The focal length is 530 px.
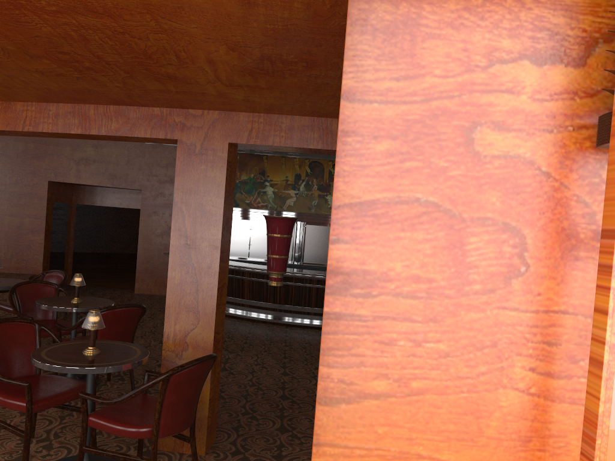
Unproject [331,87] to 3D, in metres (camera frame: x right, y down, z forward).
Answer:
(0.12, -0.74, 2.63)

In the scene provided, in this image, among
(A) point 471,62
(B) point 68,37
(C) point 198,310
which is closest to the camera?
(A) point 471,62

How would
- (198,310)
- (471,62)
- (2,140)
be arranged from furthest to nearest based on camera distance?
(2,140)
(198,310)
(471,62)

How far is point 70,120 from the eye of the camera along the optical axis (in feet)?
11.8

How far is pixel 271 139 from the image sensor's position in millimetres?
3408

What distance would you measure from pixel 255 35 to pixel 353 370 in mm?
1446

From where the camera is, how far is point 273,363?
5.88m

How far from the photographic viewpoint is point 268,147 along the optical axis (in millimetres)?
3541

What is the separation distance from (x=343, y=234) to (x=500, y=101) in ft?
1.17

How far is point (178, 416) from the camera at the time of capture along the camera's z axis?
2837 millimetres

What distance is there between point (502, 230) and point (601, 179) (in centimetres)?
19

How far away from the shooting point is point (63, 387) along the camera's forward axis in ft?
10.7

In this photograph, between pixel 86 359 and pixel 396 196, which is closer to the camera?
pixel 396 196

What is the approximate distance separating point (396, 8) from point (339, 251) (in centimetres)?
43

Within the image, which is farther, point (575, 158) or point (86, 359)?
point (86, 359)

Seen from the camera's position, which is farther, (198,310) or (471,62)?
(198,310)

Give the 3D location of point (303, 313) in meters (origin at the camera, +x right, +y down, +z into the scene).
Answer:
(-0.07, 1.44, 10.16)

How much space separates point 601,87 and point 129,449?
3.48m

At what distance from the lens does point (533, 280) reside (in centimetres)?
93

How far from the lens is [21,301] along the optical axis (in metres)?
4.96

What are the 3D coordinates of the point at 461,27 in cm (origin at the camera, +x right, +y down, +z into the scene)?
(27, -36, 92)

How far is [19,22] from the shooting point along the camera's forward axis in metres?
2.03

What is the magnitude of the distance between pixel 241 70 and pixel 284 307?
8.04 meters
